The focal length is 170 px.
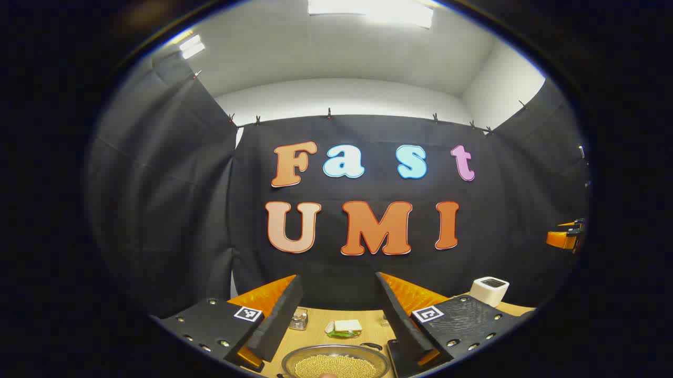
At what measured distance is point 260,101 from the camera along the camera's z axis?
62.77 inches

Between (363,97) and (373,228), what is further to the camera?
(363,97)

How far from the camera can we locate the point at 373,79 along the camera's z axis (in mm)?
1695

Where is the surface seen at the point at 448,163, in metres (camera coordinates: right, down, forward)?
(0.630, -0.186, 0.794)

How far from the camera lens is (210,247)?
2.177ft

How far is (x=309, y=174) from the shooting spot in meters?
0.906

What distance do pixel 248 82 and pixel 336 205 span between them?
243.1 cm

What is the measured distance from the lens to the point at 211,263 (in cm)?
62.7

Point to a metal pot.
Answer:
(336, 362)

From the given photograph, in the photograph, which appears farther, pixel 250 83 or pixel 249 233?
pixel 250 83

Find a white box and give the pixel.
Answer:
(489, 290)

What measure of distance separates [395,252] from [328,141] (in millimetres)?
779

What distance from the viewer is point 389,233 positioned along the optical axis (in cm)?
76.2

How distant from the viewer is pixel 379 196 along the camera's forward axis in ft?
2.642

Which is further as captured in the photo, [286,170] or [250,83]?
[250,83]

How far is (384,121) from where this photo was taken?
0.917 meters

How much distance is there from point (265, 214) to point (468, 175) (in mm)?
1222

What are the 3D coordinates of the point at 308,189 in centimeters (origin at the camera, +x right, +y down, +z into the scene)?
(-15.6, -1.8, 88.2)

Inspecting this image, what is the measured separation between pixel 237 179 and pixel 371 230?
86.3cm
